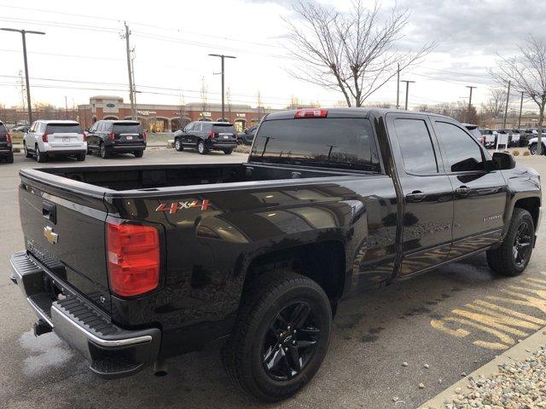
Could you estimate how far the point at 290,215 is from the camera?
109 inches

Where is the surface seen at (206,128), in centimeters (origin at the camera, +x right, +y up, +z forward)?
(-353, 408, 2442)

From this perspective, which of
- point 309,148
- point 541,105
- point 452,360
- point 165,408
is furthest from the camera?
point 541,105

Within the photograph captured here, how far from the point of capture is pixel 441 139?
4.21 meters

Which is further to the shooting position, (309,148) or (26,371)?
(309,148)

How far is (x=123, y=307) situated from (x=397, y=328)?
258 centimetres

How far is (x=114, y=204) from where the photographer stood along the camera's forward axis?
2.17 meters

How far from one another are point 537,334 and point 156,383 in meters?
2.98

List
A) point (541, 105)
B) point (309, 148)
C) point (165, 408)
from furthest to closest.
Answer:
point (541, 105) > point (309, 148) > point (165, 408)

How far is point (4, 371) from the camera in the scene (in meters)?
3.20

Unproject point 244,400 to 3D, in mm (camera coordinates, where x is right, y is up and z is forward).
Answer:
(-182, -1251, 2908)

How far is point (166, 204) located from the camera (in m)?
2.23

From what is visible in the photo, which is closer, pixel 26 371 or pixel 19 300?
pixel 26 371

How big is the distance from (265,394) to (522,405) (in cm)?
152

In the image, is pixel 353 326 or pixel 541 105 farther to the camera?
pixel 541 105

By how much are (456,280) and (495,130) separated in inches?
1529

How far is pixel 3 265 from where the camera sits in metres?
5.48

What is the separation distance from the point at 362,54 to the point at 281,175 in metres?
11.6

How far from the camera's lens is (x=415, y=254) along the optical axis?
3.78 metres

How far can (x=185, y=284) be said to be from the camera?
2350mm

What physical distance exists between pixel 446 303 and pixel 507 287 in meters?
0.93

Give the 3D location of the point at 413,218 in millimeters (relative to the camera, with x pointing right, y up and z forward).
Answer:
(1126, -113, 3666)

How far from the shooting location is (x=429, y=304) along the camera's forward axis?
4523 mm
